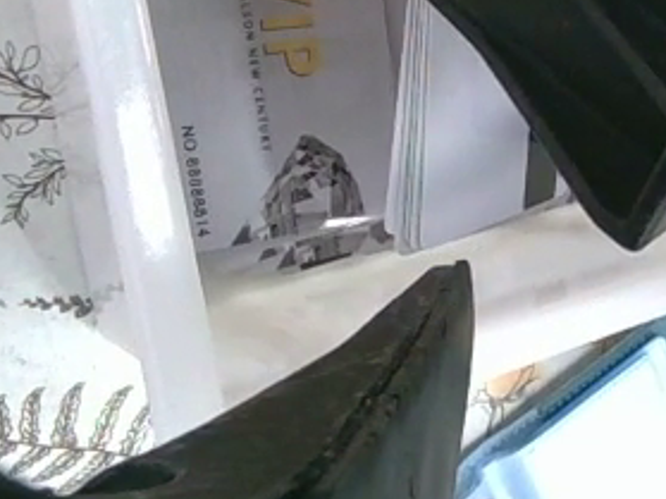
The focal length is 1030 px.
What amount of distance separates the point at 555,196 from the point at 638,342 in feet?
0.277

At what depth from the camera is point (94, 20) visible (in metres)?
0.157

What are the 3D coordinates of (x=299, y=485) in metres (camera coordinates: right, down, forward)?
(-0.002, 0.016, 0.074)

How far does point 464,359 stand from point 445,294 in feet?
0.038

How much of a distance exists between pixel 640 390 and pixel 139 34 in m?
0.195

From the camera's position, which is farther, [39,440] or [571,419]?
[571,419]

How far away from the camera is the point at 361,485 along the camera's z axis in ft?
0.268

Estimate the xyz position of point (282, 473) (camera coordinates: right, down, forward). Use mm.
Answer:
(-3, 16, 79)

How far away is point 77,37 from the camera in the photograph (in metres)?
0.157

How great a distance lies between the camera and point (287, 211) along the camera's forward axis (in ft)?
0.813

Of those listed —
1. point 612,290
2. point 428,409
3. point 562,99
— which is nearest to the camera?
point 428,409

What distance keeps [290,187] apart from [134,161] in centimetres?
8.8

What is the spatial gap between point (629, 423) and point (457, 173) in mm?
121

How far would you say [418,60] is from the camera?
20.6 cm

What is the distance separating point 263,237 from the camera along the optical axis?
24.7 cm

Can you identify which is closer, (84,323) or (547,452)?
(84,323)

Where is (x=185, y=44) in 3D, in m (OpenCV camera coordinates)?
(-0.031, -0.045, 0.236)

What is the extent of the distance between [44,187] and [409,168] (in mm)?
77

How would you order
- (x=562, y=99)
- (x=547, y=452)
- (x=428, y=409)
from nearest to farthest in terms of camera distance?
(x=428, y=409), (x=562, y=99), (x=547, y=452)

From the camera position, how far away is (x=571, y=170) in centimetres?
16.0

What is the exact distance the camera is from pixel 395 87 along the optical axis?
0.828ft

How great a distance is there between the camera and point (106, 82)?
0.521ft

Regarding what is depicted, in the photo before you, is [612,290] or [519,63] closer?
[519,63]
